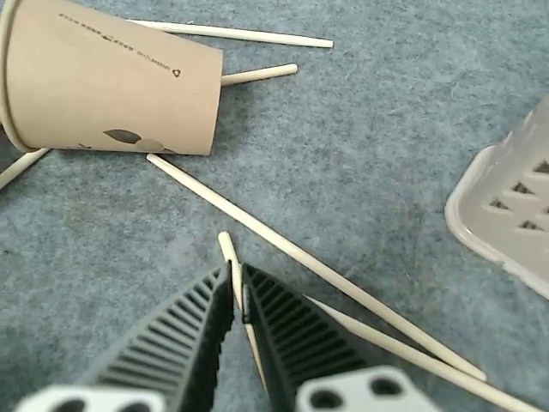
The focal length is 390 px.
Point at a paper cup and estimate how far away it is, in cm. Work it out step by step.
Position in the image: (94, 81)
Edges: (109, 149), (111, 16)
Apparent size = √((111 − 109)² + (149 − 16)²) = 133 px
Real size ≈ 4.7 cm
Depth = focal length × real size / apparent size = 390 × 4.7 / 133 = 13.8 cm
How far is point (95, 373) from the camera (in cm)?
8.2
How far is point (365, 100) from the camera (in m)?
0.186
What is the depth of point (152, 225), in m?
0.158
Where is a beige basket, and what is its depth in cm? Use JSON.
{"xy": [491, 221], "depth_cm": 15.5}
